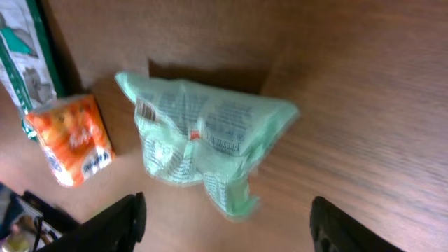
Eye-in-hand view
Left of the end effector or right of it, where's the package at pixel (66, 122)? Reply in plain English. The package at pixel (66, 122) lies to the gripper's left.
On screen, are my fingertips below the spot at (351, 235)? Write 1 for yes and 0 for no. 0.
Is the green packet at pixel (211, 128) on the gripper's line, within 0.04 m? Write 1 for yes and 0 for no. 1
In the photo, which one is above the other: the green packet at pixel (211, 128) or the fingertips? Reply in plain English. The green packet at pixel (211, 128) appears above the fingertips in the photo.
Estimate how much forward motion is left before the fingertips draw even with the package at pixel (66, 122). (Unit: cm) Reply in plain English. The approach depth from the fingertips to the package at pixel (66, 122) is about 10.0 cm.
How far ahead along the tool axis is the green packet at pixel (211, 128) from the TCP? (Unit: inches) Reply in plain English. The forward distance from the fingertips along the approach axis to the green packet at pixel (211, 128) is 1.4 in.
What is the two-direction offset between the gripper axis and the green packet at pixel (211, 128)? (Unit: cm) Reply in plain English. The sideways and vertical offset from the gripper's axis to the green packet at pixel (211, 128) is 0.6 cm left and 2.1 cm up.
